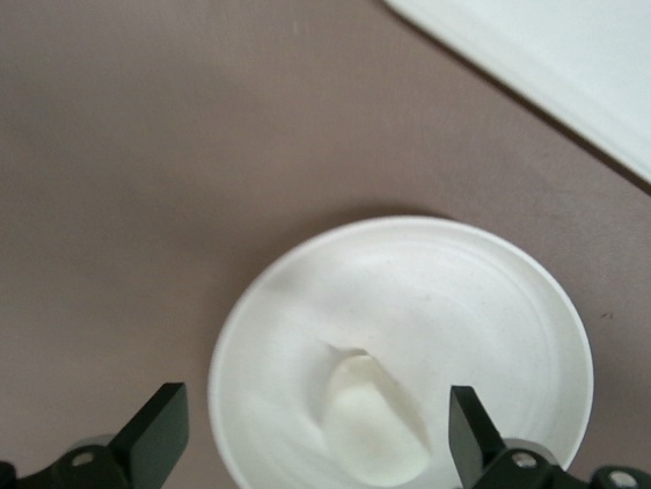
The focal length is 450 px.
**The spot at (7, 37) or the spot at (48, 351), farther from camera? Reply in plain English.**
When the spot at (7, 37) and the spot at (48, 351) are compared by camera distance, the farther is the spot at (48, 351).

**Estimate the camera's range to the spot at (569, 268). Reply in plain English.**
The distance between the lens and the spot at (569, 268) is 0.234m.

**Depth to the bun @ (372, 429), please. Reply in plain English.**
The z-distance from the camera to the bun @ (372, 429) is 0.229m.

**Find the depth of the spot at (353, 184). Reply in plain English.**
The picture puts the spot at (353, 184) at a depth of 0.228m.

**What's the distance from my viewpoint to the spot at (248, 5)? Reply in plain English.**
The depth at the spot at (248, 5) is 0.210m.

